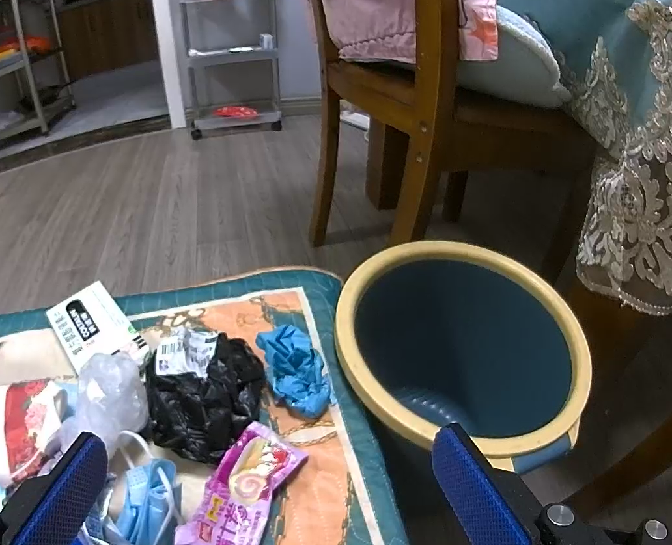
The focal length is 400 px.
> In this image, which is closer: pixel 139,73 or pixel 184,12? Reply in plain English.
Pixel 139,73 and pixel 184,12 differ in depth, and the closer of them is pixel 184,12.
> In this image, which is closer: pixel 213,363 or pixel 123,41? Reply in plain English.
Pixel 213,363 and pixel 123,41 differ in depth, and the closer of them is pixel 213,363.
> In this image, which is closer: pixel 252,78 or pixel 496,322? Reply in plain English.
Pixel 252,78 and pixel 496,322 differ in depth, and the closer of them is pixel 496,322.
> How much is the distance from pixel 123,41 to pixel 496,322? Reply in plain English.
Going straight from pixel 123,41 to pixel 496,322 covers 3.43m.
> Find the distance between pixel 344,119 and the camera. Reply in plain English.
Relative to the camera, pixel 344,119 sits at a depth of 1.56m.
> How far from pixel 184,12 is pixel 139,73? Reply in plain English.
A string stretched from pixel 139,73 to pixel 184,12 would measure 1.77m.
